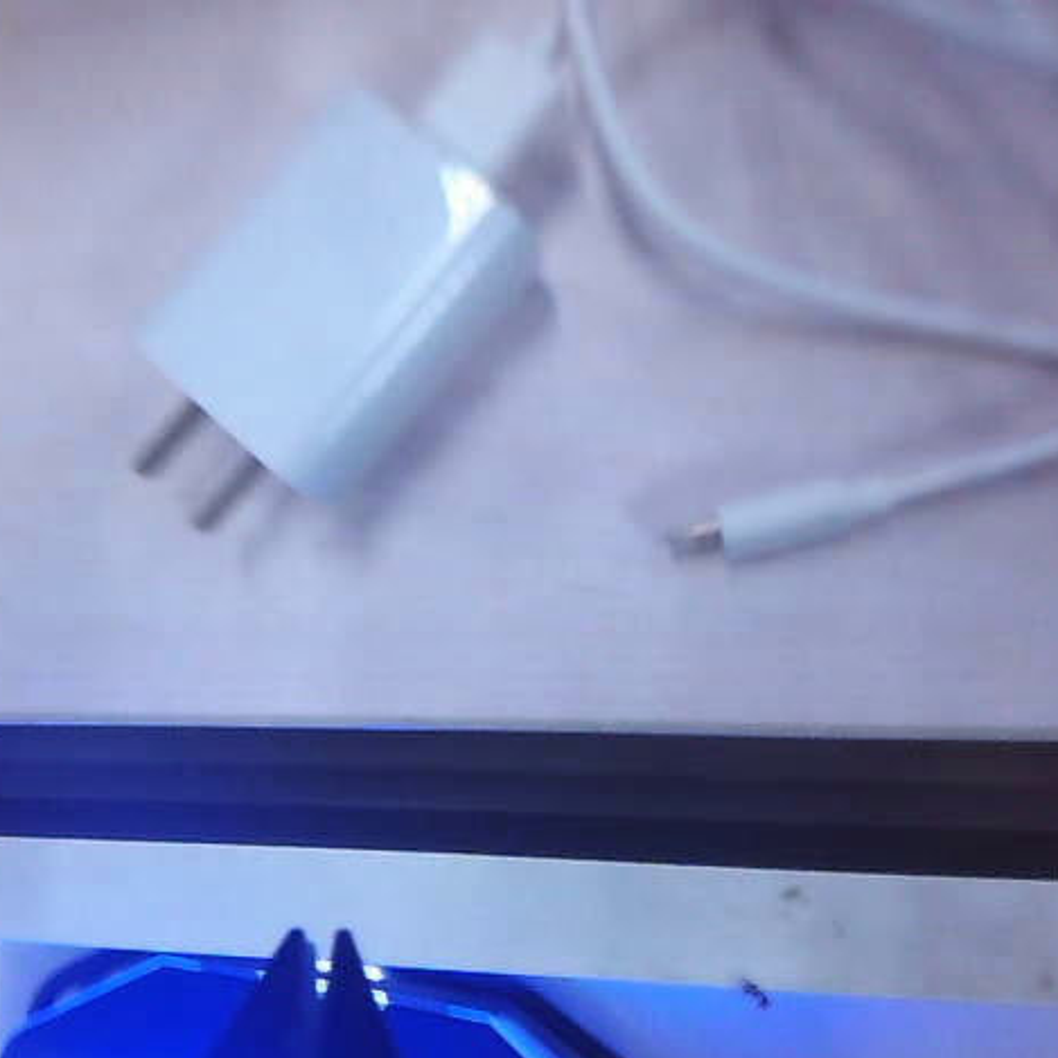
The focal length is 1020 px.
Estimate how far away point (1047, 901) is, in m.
0.129
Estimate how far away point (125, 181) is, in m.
0.171
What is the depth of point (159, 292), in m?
0.168
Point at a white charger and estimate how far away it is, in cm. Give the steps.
Pixel: (325, 316)
Edge pixels: (226, 430), (547, 63)
Apparent size = √((547 − 226)² + (430 − 63)²) = 488 px
Actual size ≈ 6.6 cm
Distance from the camera = focal length × actual size ÷ apparent size = 1020 × 6.6 ÷ 488 = 13.8 cm
